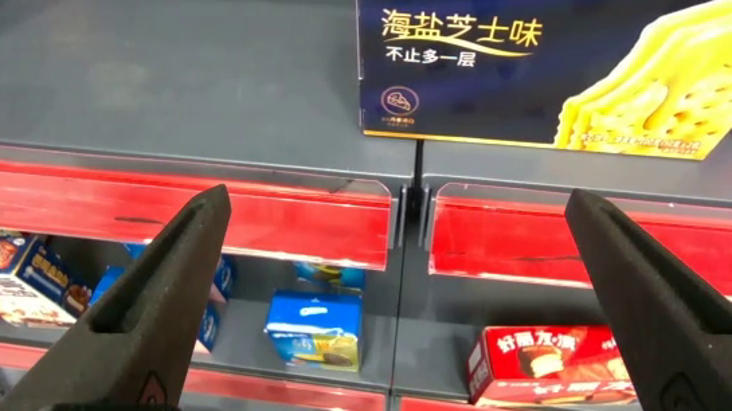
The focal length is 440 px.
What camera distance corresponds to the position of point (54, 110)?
0.760 ft

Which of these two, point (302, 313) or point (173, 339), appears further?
point (302, 313)

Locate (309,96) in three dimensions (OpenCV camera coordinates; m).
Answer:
(-0.030, -0.058, 0.234)

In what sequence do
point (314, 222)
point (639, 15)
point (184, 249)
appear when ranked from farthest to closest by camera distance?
point (314, 222) > point (639, 15) > point (184, 249)

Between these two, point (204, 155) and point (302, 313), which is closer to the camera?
point (204, 155)

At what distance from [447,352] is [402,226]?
38.5cm

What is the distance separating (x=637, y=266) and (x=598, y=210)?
0.074 ft

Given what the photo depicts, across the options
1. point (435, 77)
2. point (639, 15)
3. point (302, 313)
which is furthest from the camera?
point (302, 313)

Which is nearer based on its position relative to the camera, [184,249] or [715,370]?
[715,370]

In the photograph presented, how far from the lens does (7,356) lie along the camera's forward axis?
57.4 centimetres

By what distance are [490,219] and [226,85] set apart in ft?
0.516

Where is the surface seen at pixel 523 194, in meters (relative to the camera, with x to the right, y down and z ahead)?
(0.070, -0.005, 0.194)

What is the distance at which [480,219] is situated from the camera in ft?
0.649

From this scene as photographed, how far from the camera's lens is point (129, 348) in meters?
0.071

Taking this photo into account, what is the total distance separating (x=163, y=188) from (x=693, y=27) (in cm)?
22.9

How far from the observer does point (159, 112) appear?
22.9 centimetres

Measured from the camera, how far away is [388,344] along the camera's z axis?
0.553 m

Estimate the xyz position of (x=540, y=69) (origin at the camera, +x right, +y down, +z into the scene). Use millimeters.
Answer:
(70, -54, 174)

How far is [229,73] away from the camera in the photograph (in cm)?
24.6

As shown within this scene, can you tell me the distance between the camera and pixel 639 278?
3.56 inches

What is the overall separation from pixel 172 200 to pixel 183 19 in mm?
131

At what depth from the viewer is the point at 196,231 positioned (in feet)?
0.327

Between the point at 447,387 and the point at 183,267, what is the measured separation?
498 millimetres
